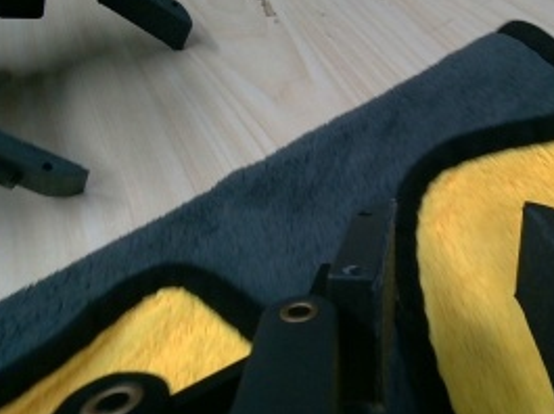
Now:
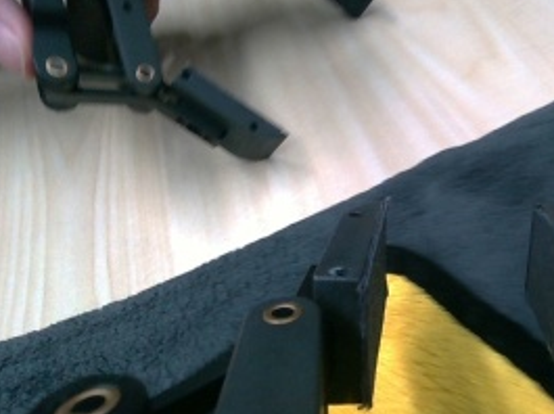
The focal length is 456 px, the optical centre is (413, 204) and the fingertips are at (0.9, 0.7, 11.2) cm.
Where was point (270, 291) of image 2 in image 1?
[61, 320]
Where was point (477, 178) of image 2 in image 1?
[261, 193]
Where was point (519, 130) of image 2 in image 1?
[297, 146]
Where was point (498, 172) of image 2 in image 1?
[276, 186]
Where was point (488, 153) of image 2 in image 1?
[268, 170]
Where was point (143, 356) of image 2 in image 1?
out of view
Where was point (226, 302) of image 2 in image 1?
[15, 336]
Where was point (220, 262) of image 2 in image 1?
[11, 299]
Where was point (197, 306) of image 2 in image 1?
out of view
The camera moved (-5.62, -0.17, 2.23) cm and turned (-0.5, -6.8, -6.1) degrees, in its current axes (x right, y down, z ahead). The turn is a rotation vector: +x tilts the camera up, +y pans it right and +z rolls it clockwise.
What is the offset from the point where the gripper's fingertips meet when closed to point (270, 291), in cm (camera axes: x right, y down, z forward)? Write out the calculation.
Same point in image 1: (61, 320)
Lens distortion: small
Corrected for the turn = (61, 320) rotated by (0.5, 6.8, 6.1) degrees = (132, 275)
Shift in x = 132 - 270 = -138 px
Pixels from centre = 132 - 413 = -281 px
Depth = (focal length · move right - pixels from centre · move ahead) / shift = (456 · (-5.62) - (-281) · 2.23) / (-138) = (-2562.72 - (-626.63)) / (-138) = -1936.09 / (-138) = 14.0 cm
Right of the camera = (x - centre x) · depth / focal length = (270 - 413) · 14.0 / 456 = -4.4 cm
Down from the camera = (y - centre y) · depth / focal length = (291 - 204) · 14.0 / 456 = 2.7 cm
From the fingertips = (right, down, depth) - fingertips = (-4.4, 2.7, 14.0) - (0.9, 0.7, 11.2) = (-5.3, 2.0, 2.8) cm
Between the fingers? no
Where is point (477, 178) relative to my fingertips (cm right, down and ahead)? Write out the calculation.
Same point in image 1: (261, 193)
Lens distortion: small
Corrected for the turn = (261, 193) rotated by (0.5, 6.8, 6.1) degrees = (321, 177)
Shift in x = 321 - 477 = -156 px
Pixels from centre = 321 - 413 = -92 px
Depth = (focal length · move right - pixels from centre · move ahead) / shift = (456 · (-5.62) - (-92) · 2.23) / (-156) = (-2562.72 - (-205.16)) / (-156) = -2357.56 / (-156) = 15.1 cm
Right of the camera = (x - centre x) · depth / focal length = (477 - 413) · 15.1 / 456 = 2.1 cm
Down from the camera = (y - centre y) · depth / focal length = (178 - 204) · 15.1 / 456 = -0.9 cm
From the fingertips = (right, down, depth) - fingertips = (2.1, -0.9, 15.1) - (0.9, 0.7, 11.2) = (1.2, -1.6, 3.9) cm
Between the fingers? no
